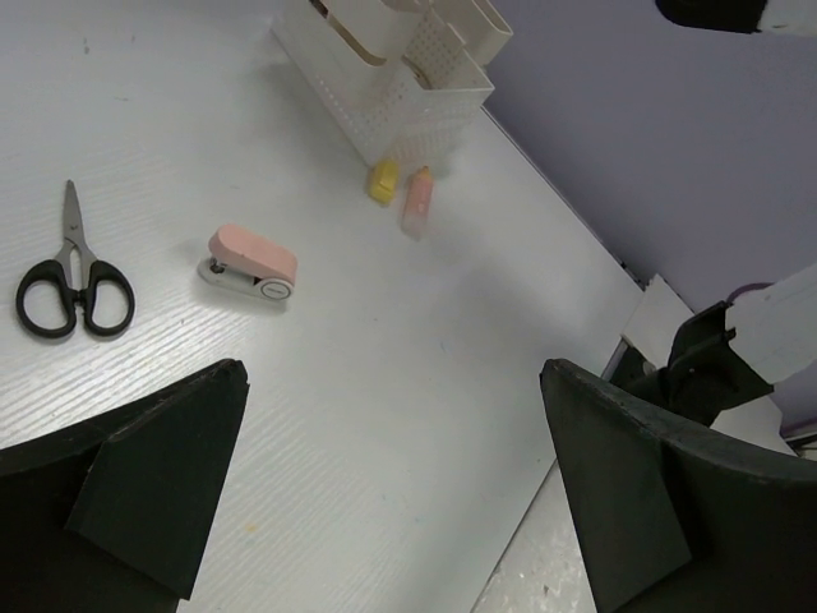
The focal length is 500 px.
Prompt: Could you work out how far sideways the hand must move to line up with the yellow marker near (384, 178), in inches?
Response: Left: 0.8 inches

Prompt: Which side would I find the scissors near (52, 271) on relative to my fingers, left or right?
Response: Left

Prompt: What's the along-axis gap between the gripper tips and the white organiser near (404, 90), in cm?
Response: Around 34.8 centimeters

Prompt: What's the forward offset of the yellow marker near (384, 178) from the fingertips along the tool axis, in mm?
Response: Around 323 millimeters

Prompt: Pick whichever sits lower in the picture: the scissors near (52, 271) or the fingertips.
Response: The fingertips

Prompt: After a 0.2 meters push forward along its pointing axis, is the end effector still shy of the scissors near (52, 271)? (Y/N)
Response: N

